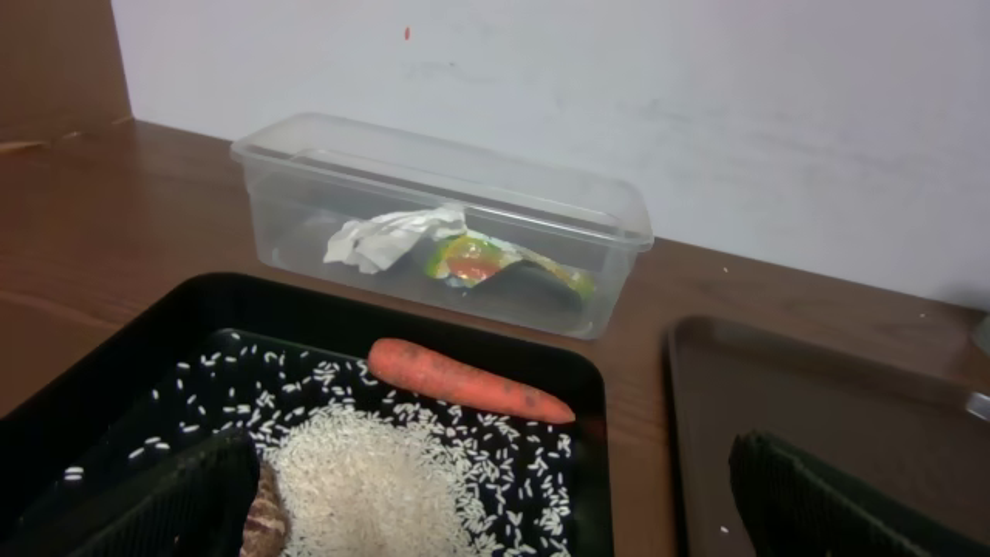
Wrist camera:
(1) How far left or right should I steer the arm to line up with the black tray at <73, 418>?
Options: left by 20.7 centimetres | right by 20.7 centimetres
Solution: left by 20.7 centimetres
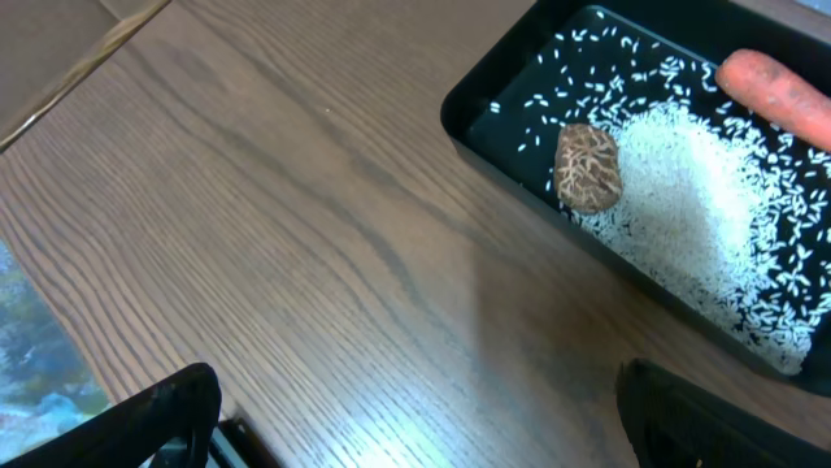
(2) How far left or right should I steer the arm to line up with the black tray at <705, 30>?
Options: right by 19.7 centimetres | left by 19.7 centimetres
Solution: right by 19.7 centimetres
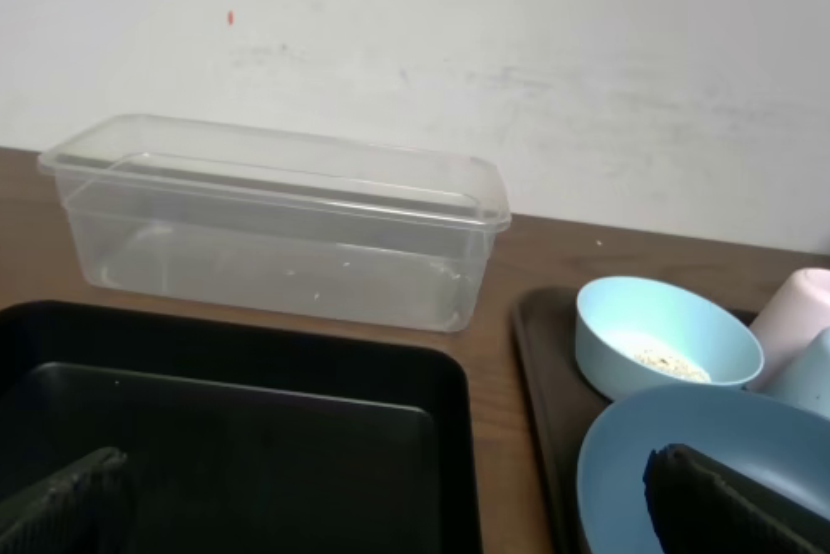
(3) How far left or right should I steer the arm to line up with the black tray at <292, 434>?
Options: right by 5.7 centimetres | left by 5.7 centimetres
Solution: left by 5.7 centimetres
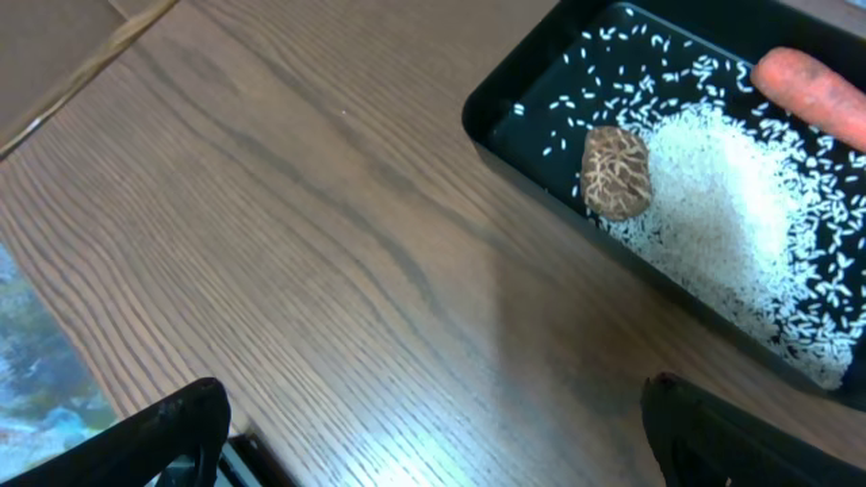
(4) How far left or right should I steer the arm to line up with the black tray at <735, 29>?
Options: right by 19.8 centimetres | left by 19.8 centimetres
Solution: right by 19.8 centimetres
